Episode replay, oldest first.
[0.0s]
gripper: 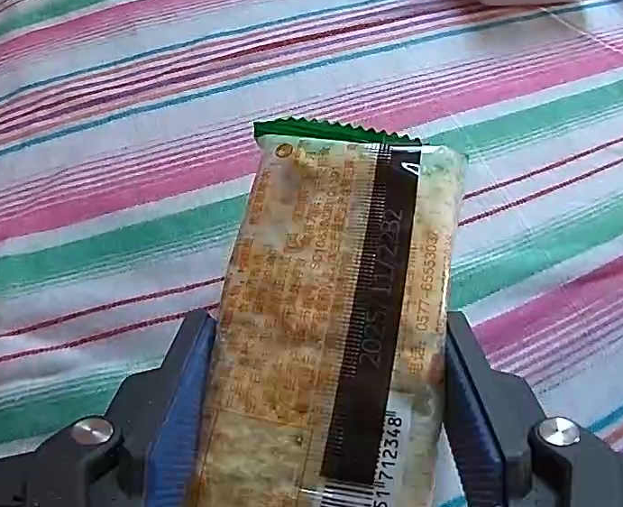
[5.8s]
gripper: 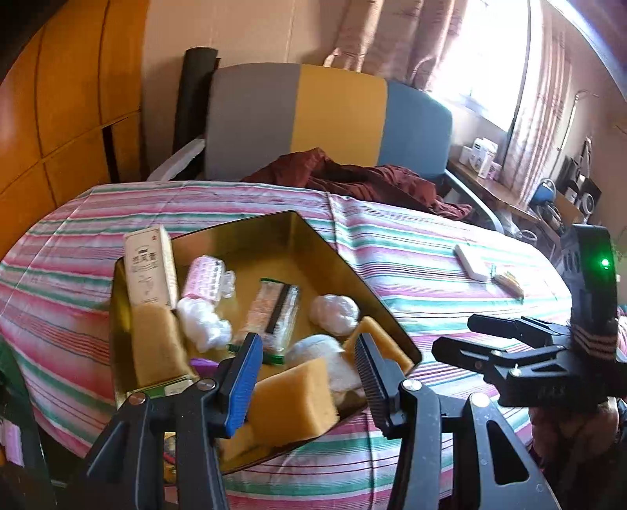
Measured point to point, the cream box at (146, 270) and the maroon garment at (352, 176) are 0.578 m apart.
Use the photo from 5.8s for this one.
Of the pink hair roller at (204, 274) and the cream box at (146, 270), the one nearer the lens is the cream box.
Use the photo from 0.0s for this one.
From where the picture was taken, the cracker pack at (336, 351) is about 0.106 m away.
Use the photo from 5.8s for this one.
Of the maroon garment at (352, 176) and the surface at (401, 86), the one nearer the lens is the maroon garment at (352, 176).
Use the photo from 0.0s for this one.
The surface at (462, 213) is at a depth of 0.158 m.
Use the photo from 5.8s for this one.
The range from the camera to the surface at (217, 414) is 0.065 m.
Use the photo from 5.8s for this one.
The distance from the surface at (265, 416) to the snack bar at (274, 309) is 0.125 m.
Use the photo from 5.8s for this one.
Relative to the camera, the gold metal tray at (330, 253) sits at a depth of 0.305 m.
